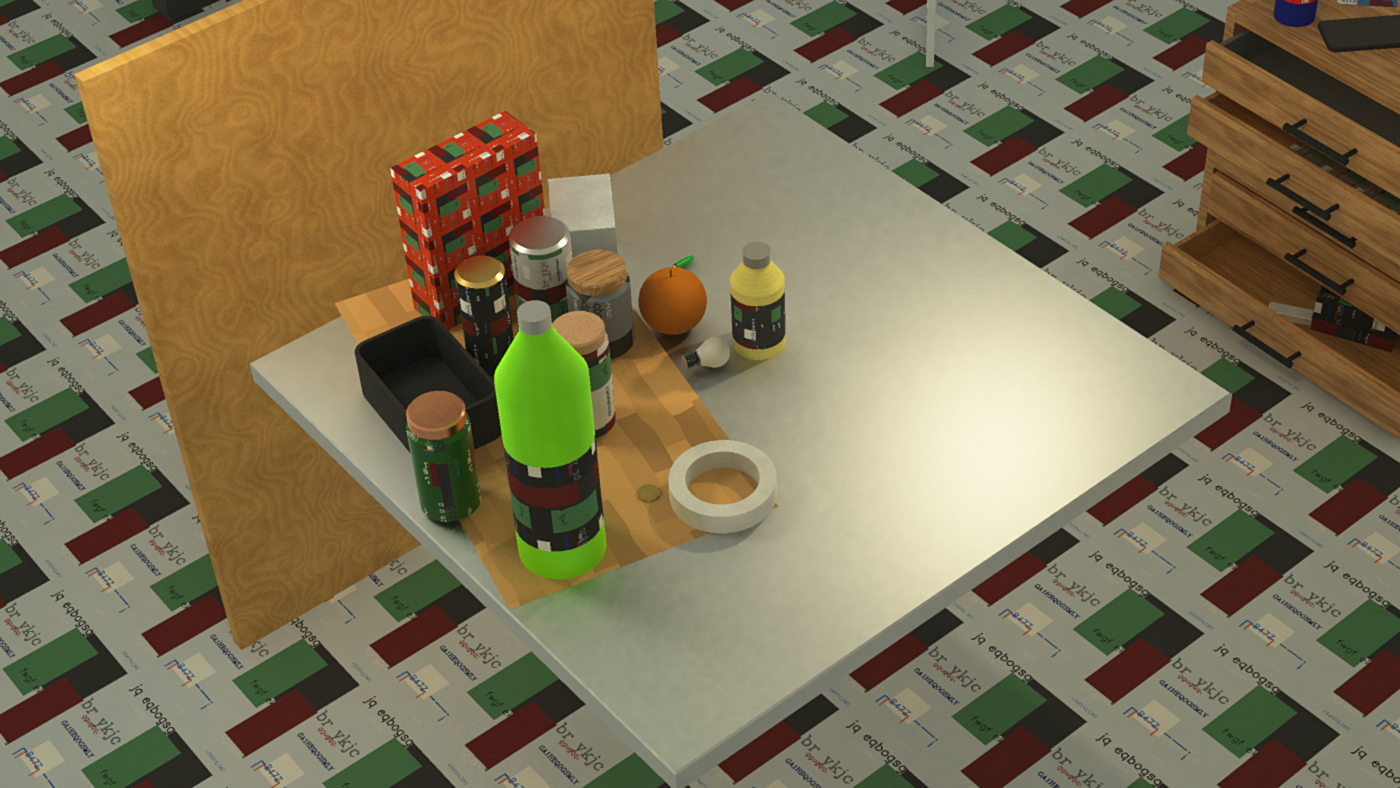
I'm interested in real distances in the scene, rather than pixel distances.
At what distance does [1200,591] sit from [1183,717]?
8.91 inches

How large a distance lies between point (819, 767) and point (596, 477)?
34.34 inches

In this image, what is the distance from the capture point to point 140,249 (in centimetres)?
257.8

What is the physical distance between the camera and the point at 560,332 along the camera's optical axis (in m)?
2.25

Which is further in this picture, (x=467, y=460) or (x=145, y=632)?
(x=145, y=632)

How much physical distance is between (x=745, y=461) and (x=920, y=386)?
22.6cm

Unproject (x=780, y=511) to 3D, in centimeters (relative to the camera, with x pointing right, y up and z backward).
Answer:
(8.1, -11.9, -224.0)

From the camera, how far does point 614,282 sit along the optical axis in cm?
234.7

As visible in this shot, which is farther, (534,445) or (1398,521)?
(1398,521)

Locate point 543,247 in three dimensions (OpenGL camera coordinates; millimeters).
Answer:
(-167, 157, -2371)

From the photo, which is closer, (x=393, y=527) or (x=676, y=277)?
(x=676, y=277)

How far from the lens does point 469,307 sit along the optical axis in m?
2.33

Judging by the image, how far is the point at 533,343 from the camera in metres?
2.01

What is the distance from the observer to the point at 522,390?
6.642 ft

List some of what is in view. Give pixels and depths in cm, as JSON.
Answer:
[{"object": "bottle", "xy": [758, 304], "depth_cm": 235.4}]

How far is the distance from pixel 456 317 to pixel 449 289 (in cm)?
4.3

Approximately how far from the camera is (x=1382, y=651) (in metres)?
2.97

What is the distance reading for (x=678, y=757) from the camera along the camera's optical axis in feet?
6.62
